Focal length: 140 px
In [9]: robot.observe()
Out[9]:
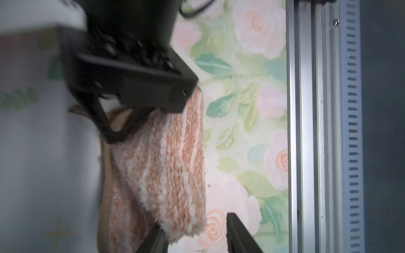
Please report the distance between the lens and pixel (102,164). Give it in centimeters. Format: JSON {"result_cm": 15.4}
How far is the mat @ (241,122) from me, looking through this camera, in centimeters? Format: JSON {"result_cm": 18.7}
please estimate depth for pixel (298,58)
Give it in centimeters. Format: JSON {"result_cm": 20.6}
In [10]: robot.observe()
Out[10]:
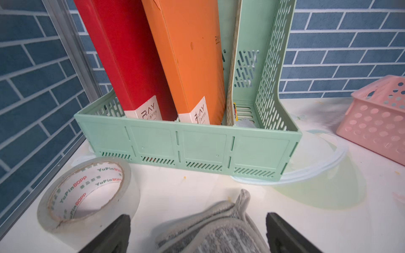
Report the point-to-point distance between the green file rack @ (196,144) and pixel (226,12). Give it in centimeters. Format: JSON {"result_cm": 28.7}
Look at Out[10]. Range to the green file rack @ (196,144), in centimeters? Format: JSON {"result_cm": 20.6}
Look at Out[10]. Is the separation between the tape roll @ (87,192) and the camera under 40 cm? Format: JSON {"result": true}
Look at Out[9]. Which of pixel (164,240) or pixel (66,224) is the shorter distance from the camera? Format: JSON {"result": "pixel (164,240)"}
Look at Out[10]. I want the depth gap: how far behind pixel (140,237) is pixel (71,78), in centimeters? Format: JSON {"result_cm": 20.0}
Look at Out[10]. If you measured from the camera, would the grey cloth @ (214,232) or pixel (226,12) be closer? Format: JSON {"result": "grey cloth @ (214,232)"}
